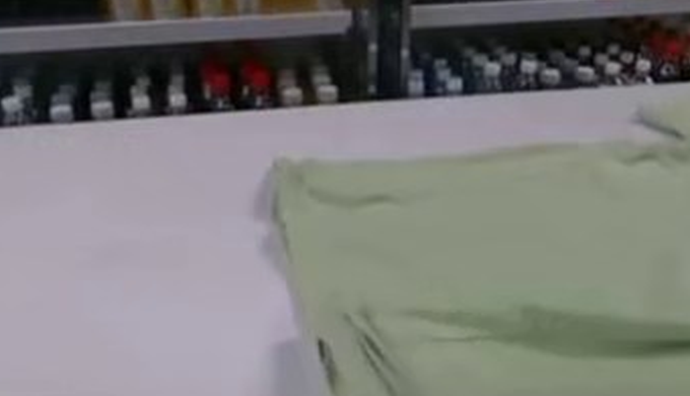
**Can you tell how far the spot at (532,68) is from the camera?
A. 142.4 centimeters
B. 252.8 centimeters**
A.

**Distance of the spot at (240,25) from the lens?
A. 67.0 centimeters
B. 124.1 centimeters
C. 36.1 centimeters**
B.

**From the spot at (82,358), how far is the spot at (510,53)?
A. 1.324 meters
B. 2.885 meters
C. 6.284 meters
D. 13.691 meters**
A.

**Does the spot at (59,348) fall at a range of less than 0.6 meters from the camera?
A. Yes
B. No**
A.

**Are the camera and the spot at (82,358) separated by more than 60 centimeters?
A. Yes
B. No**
B.

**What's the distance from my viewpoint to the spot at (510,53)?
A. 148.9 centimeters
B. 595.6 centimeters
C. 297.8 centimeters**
A.

